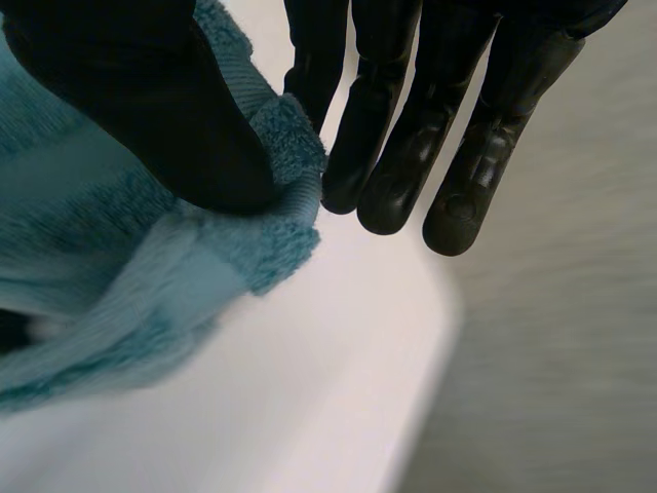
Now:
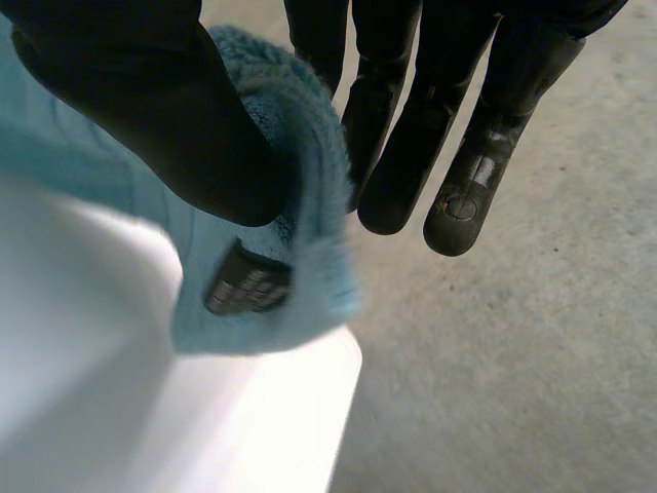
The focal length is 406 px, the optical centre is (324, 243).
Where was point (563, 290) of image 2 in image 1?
out of view
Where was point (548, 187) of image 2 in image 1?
out of view
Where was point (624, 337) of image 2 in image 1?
out of view
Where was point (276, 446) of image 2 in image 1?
[351, 415]
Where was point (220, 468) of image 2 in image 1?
[289, 436]
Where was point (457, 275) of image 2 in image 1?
[607, 265]
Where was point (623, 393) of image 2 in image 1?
out of view
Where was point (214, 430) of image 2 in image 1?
[289, 388]
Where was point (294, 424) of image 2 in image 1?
[373, 391]
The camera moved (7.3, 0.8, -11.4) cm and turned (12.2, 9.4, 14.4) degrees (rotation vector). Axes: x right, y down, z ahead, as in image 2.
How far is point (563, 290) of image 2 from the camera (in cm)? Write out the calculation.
Match in image 1: out of view, so can't triangulate
Estimated depth ≈ 67.3 cm
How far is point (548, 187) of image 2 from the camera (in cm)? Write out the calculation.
Match in image 1: out of view, so can't triangulate
Estimated depth ≈ 63.6 cm
